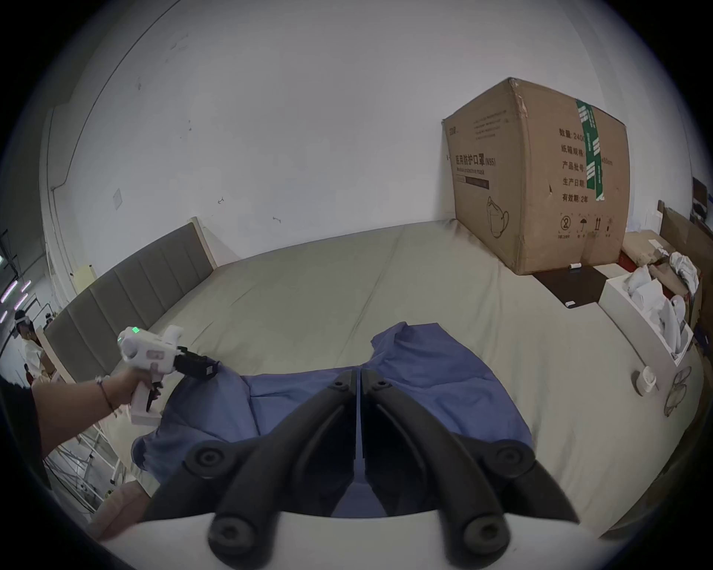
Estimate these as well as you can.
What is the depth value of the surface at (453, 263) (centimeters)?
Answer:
57.1
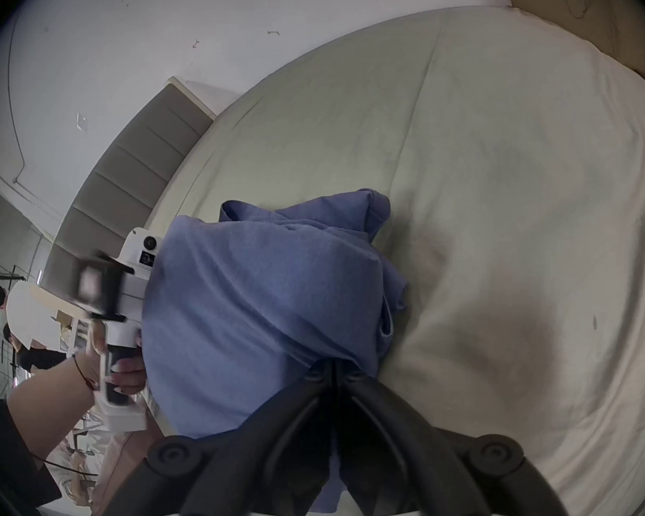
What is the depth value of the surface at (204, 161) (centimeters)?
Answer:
51.7
